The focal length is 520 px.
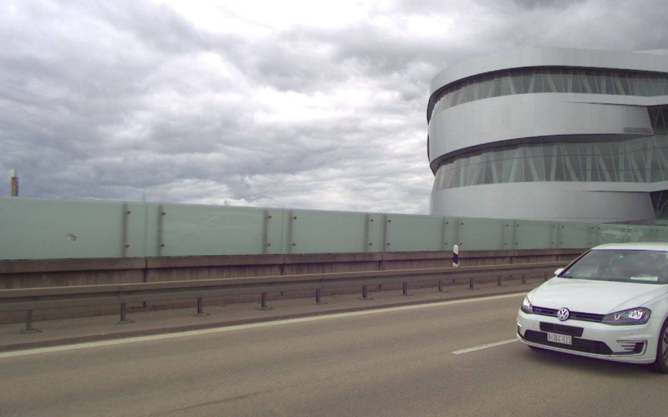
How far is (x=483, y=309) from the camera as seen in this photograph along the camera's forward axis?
10.3 meters

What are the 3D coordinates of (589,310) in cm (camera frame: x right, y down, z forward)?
(294, 113, 575)

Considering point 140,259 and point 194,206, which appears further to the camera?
point 194,206

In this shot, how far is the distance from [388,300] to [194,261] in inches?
162

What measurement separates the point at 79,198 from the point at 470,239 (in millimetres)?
10875

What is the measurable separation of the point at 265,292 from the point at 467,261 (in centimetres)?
701

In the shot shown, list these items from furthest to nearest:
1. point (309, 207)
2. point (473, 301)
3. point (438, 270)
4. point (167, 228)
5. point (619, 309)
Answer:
point (438, 270) → point (309, 207) → point (473, 301) → point (167, 228) → point (619, 309)

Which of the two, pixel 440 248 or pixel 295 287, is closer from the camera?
pixel 295 287

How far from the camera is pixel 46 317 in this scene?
29.5 ft

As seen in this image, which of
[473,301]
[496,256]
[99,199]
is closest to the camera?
[99,199]

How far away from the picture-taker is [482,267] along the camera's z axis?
14.1m

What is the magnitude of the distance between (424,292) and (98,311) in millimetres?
7228

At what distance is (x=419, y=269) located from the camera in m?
12.6

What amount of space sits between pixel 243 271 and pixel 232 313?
80.8 inches

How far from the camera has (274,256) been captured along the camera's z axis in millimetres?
11618

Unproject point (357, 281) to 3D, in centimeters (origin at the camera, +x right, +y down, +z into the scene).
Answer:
(54, 157, 1144)

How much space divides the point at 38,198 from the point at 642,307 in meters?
9.16

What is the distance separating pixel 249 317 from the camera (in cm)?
923

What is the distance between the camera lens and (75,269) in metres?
9.37

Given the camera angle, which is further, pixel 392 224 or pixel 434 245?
pixel 434 245

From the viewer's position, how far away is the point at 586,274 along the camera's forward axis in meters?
6.76

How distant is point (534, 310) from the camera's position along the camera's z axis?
638cm

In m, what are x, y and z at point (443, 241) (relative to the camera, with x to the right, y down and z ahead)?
(3.26, 0.93, 15.19)
